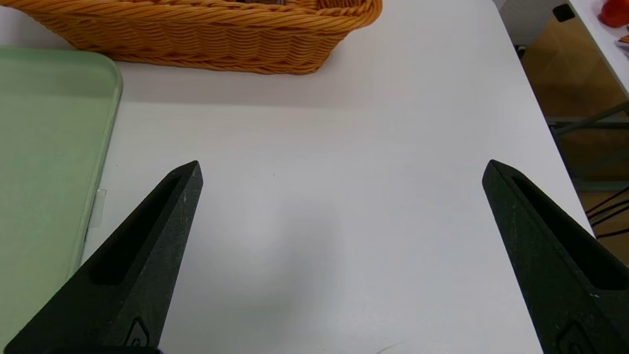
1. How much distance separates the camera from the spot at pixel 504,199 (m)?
0.113
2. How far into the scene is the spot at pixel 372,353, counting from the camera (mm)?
241
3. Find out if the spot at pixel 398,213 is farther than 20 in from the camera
No
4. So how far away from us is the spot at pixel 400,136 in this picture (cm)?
35.0
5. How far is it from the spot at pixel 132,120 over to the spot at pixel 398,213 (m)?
0.237
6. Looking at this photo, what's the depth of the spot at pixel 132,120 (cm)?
31.4
